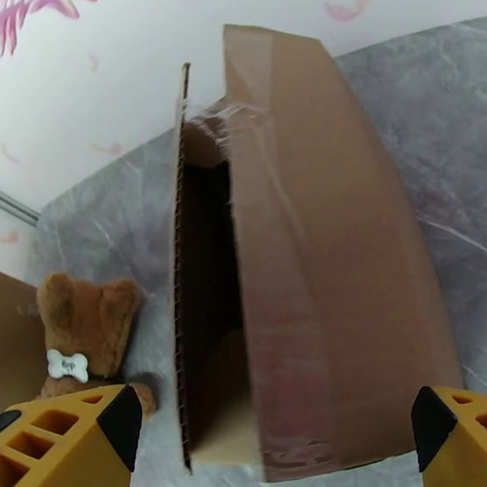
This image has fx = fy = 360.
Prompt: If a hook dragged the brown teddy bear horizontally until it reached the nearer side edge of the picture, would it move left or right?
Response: left

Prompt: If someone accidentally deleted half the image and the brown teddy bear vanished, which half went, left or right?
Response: left

